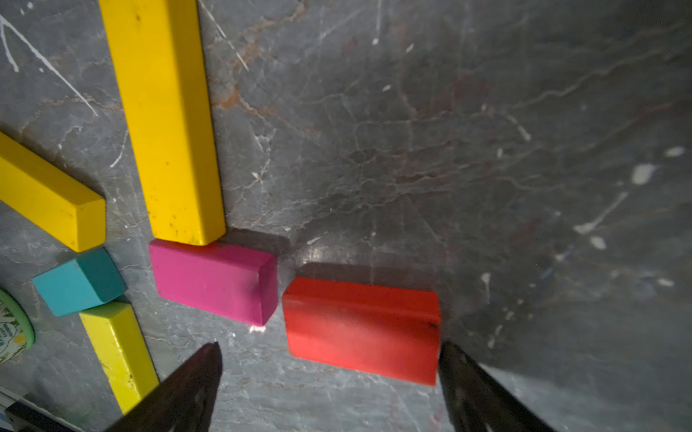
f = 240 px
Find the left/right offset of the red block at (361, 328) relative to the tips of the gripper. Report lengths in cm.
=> right by 0.8 cm
